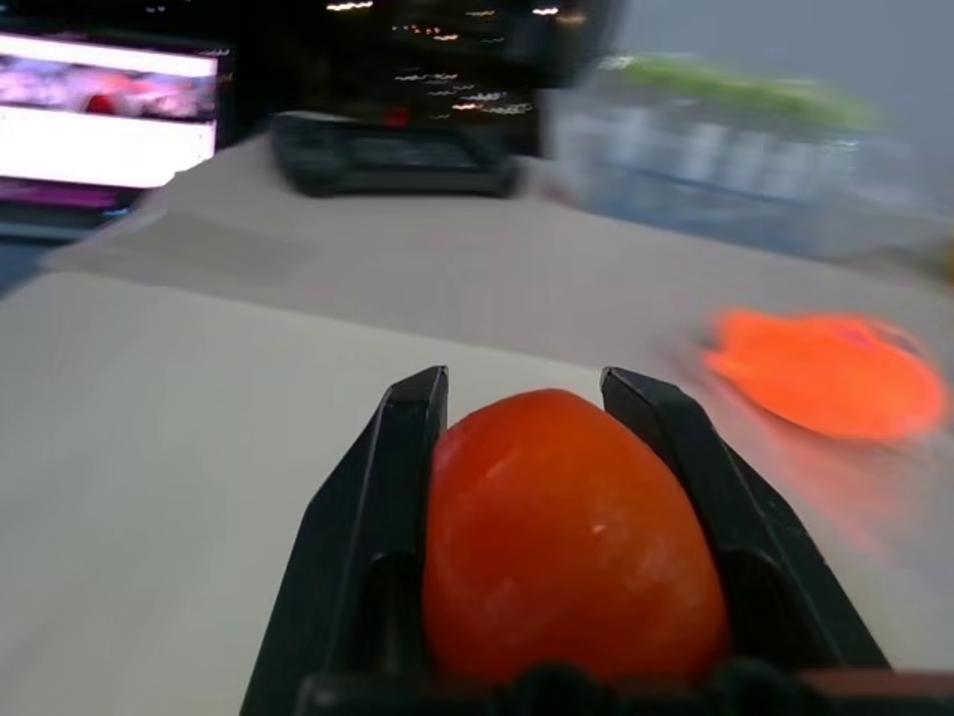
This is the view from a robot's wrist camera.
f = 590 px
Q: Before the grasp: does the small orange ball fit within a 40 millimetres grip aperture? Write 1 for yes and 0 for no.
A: 1
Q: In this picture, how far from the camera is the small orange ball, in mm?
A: 58 millimetres
